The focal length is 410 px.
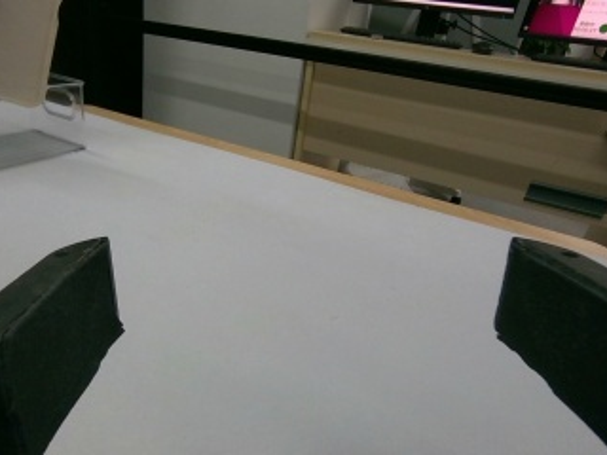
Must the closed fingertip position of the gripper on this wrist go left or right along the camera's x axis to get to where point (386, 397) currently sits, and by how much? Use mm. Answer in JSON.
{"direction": "right", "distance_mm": 41}

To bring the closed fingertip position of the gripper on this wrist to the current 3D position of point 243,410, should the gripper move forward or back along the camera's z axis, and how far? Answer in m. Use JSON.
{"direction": "forward", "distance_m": 0.071}

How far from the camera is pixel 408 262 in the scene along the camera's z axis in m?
0.328

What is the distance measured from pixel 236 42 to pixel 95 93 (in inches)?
26.45

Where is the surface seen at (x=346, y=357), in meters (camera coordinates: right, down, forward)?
(0.022, 0.070, 0.225)

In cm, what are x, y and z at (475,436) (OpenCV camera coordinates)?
(7.7, 9.5, 19.3)

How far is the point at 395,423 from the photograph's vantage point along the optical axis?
19.1 centimetres

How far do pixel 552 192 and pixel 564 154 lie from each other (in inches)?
4.73

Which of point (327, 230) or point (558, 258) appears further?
point (327, 230)

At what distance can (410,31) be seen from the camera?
6.349 feet

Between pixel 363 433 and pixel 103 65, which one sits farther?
pixel 103 65

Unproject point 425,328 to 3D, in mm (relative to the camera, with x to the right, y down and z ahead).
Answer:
(74, 62, 258)

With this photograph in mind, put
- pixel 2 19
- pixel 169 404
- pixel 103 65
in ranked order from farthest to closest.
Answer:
1. pixel 103 65
2. pixel 2 19
3. pixel 169 404

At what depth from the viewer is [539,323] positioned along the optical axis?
9.0cm

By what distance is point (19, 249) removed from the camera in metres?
0.263

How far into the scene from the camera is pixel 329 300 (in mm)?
269

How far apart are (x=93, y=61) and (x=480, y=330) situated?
163.8 centimetres

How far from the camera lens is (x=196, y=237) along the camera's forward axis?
0.313 metres

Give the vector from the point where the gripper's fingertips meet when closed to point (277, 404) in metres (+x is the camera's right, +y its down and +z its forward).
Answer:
(-0.011, 0.076, 0.077)

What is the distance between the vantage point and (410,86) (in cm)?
136.0

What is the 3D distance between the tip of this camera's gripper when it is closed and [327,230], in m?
0.244

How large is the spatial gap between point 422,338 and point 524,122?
123.6cm

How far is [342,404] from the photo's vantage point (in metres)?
0.196

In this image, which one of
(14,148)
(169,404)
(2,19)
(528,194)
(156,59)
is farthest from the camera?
(156,59)

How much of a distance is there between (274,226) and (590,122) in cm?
121.9

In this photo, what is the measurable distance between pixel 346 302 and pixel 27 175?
319 millimetres

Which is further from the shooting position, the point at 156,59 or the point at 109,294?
the point at 156,59
